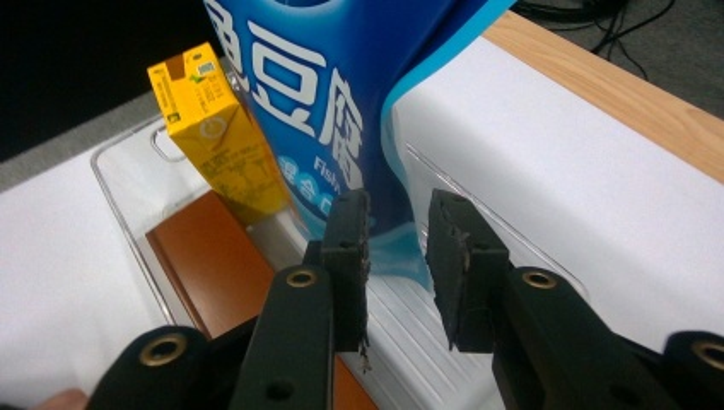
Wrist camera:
Operator: How much distance separates the camera from the surface at (437, 347)?
Robot: 227mm
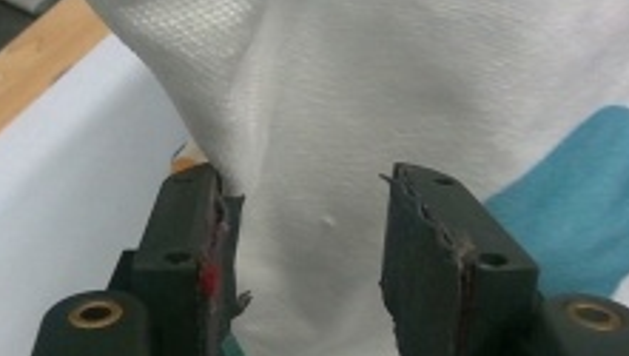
Operator: How much distance separates the camera from the surface at (163, 9)?
Robot: 112mm
